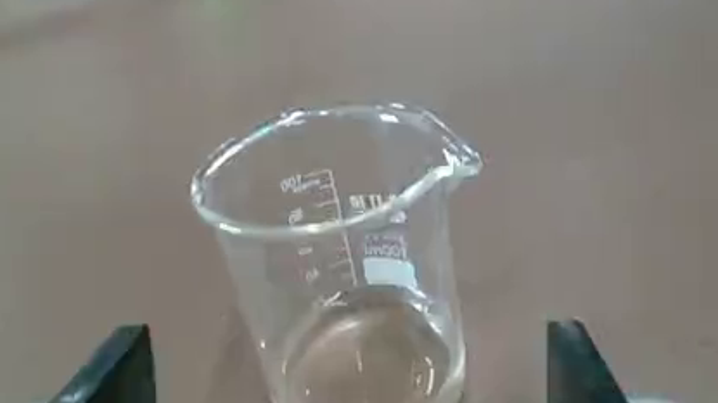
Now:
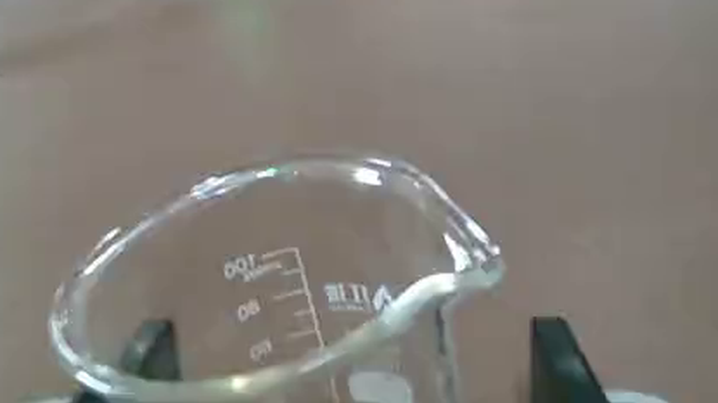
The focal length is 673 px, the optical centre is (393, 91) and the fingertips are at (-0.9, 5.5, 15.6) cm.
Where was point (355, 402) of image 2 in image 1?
[369, 284]
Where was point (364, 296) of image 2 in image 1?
[378, 203]
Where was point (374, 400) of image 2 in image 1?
[385, 281]
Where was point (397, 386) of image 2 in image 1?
[403, 268]
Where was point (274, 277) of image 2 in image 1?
[314, 191]
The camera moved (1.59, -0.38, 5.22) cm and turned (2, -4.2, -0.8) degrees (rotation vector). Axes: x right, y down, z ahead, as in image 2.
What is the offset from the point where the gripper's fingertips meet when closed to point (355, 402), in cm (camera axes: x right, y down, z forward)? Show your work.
Same point in image 1: (369, 284)
Lens distortion: small
With the camera's turn undone = (369, 284) rotated by (-2, 4.2, 0.8) degrees = (415, 310)
Shift in y = 310 - 402 = -92 px
Pixels from centre = 310 - 91 = 219 px
Depth = (focal length * move down - pixels from centre * move ahead) / shift = (673 * (-0.38) - 219 * 5.22) / (-92) = (-255.74 - 1143.18) / (-92) = -1398.92 / (-92) = 15.2 cm
Right of the camera = (x - centre x) * depth / focal length = (355 - 393) * 15.2 / 673 = -0.9 cm
Down from the camera = (y - centre y) * depth / focal length = (402 - 91) * 15.2 / 673 = 7.0 cm
From the fingertips = (right, down, depth) - fingertips = (-0.9, 7.0, 15.2) - (-0.9, 5.5, 15.6) = (0.0, 1.5, -0.4) cm
Between the fingers? maybe
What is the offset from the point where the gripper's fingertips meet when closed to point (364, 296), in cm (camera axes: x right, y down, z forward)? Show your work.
Same point in image 1: (378, 203)
Lens distortion: small
With the camera's turn undone = (378, 203) rotated by (-2, 4.2, 0.8) degrees = (426, 228)
Shift in y = 228 - 296 = -68 px
Pixels from centre = 228 - 91 = 137 px
Depth = (focal length * move down - pixels from centre * move ahead) / shift = (673 * (-0.38) - 137 * 5.22) / (-68) = (-255.74 - 715.14) / (-68) = -970.88 / (-68) = 14.3 cm
Right of the camera = (x - centre x) * depth / focal length = (364 - 393) * 14.3 / 673 = -0.6 cm
Down from the camera = (y - centre y) * depth / focal length = (296 - 91) * 14.3 / 673 = 4.4 cm
From the fingertips = (right, down, depth) - fingertips = (-0.6, 4.4, 14.3) - (-0.9, 5.5, 15.6) = (0.3, -1.1, -1.3) cm
Between the fingers? maybe
